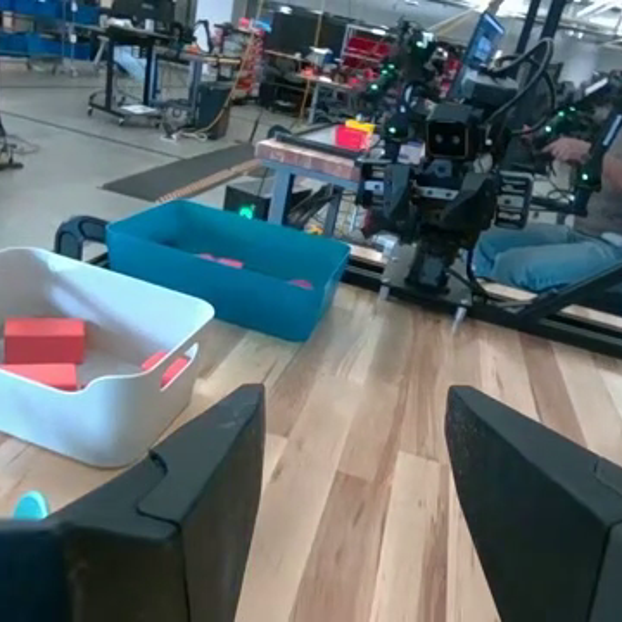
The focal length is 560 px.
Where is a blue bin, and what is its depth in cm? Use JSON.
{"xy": [182, 230], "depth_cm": 77.5}
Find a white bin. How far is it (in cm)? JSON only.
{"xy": [97, 424], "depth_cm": 36.0}
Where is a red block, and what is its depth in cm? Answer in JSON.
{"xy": [44, 339], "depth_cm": 45.5}
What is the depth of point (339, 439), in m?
0.460
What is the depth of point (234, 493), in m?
0.079
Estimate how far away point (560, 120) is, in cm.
58.4
